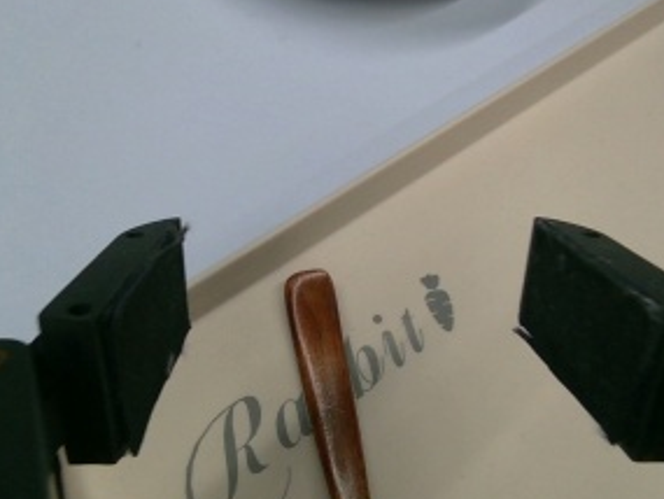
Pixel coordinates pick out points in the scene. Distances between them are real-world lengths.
Q: Any idea how far the spot at x=31, y=397 is from the spot at x=17, y=271?
A: ~130 mm
Q: Any idea how far the spot at x=371, y=129 is from the spot at x=140, y=73?
A: ~102 mm
Q: Any idea how far the spot at x=283, y=113 is from the spot at x=408, y=493?
A: ~147 mm
